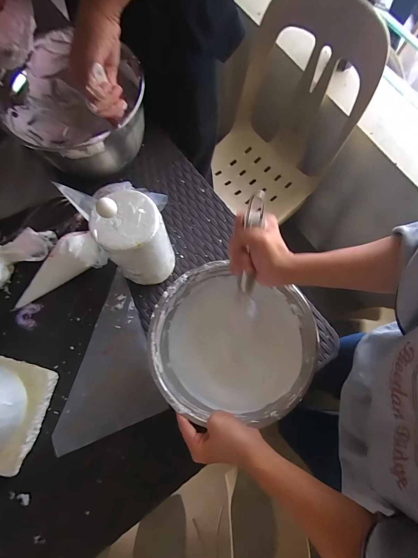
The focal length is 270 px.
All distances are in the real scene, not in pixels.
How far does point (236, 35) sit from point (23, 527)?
3.029ft

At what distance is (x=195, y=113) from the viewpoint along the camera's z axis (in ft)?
2.147

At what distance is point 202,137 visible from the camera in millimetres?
695

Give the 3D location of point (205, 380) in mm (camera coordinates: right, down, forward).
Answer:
(-5, 168, 430)

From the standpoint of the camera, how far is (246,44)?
3.324ft

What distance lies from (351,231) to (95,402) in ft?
3.280

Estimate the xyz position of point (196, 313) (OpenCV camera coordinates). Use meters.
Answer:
(-0.020, 0.061, 0.456)

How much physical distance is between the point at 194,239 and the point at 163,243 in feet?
0.420

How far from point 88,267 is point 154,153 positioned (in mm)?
289

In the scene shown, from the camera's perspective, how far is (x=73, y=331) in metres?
0.514

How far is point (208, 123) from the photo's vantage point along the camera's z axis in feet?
2.207

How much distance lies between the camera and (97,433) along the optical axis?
0.446 metres

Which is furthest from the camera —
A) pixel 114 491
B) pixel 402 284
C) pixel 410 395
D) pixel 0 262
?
pixel 0 262

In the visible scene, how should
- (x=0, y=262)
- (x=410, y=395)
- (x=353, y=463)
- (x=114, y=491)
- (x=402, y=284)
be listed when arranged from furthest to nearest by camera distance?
(x=0, y=262)
(x=114, y=491)
(x=353, y=463)
(x=402, y=284)
(x=410, y=395)

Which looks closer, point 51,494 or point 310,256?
point 310,256

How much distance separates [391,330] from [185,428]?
1.133 feet

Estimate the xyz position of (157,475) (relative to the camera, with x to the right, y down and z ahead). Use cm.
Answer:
(-8.4, 32.5, 41.8)

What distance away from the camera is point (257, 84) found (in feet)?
3.700

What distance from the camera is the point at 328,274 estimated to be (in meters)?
0.348

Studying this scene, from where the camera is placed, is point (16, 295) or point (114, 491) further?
point (16, 295)

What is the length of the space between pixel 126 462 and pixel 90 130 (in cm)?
66.9

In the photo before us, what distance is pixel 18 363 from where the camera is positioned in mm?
477

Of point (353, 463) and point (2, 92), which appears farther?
point (2, 92)
